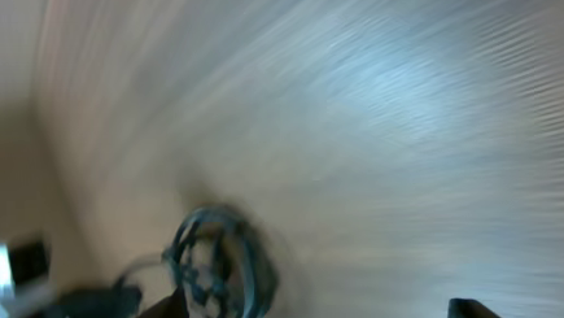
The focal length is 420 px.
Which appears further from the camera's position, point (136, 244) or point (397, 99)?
point (136, 244)

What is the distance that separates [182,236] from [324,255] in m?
0.21

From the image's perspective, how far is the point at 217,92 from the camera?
1.035 feet

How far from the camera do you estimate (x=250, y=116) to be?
0.949ft

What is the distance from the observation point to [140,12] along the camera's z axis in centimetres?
37.3

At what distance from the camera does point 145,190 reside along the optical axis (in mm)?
522

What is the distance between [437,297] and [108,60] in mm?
421

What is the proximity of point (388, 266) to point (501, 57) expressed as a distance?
0.424 ft

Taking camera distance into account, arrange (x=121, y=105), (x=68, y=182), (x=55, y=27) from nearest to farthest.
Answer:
(x=121, y=105)
(x=55, y=27)
(x=68, y=182)

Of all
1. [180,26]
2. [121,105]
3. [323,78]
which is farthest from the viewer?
[121,105]

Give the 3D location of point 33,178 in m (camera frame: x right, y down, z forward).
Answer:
(-0.568, 0.045, 1.019)

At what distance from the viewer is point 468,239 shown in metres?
0.18

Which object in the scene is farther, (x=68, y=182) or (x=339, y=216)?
(x=68, y=182)

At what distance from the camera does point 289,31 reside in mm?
232

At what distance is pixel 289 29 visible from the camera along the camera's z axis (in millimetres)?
231

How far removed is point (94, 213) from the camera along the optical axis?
2.665 feet

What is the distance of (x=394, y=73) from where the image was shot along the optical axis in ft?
0.61

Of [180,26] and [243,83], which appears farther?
[180,26]

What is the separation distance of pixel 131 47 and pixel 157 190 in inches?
6.26

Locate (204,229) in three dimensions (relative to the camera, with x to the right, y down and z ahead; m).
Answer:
(-0.072, 0.066, 0.402)

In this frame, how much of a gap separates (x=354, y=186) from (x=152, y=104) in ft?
0.85

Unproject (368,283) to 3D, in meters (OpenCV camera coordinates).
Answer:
(0.052, 0.075, 0.247)

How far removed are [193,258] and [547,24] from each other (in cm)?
36.7
